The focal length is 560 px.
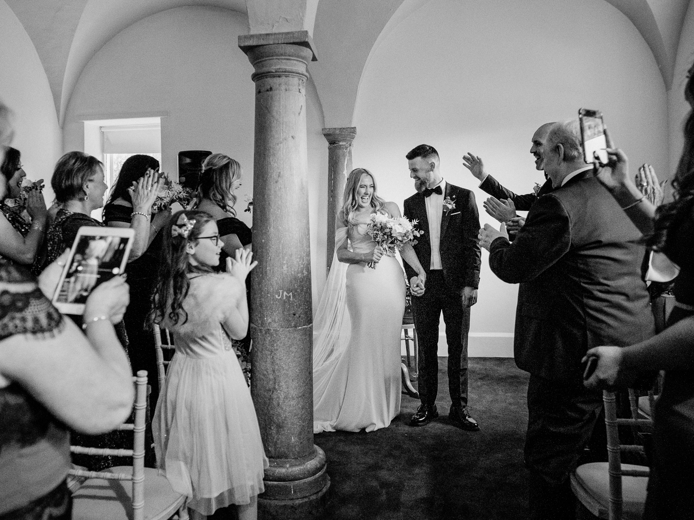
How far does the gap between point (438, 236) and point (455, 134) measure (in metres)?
2.88

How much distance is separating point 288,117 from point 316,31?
14.0 ft

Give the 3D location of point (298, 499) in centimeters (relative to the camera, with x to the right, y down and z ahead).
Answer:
(-27, 132, 311)

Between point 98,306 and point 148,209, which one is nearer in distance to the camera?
point 98,306

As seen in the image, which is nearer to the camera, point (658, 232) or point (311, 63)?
point (658, 232)

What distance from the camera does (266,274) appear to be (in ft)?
10.3

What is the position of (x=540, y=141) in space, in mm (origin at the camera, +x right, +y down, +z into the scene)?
(1024, -627, 3013)

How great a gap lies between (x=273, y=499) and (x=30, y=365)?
2377 millimetres

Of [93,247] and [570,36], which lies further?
[570,36]

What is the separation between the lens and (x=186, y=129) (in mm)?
7921

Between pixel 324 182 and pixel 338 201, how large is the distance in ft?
1.97

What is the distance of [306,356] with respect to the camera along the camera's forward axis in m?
3.21

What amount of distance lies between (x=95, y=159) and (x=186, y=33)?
574 cm

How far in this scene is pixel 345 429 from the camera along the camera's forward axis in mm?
4477

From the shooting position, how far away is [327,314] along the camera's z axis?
522cm

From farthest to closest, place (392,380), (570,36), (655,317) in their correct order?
(570,36)
(392,380)
(655,317)

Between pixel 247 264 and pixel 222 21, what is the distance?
6.21 metres

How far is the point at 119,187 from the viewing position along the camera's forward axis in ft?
11.0

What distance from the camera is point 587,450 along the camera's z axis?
11.2 feet

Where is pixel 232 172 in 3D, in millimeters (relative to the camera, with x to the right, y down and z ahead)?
(-724, -553, 3545)

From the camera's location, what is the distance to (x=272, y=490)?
309 cm

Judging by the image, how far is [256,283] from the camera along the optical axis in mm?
3160

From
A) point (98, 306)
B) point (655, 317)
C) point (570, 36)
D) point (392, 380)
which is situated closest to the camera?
point (98, 306)
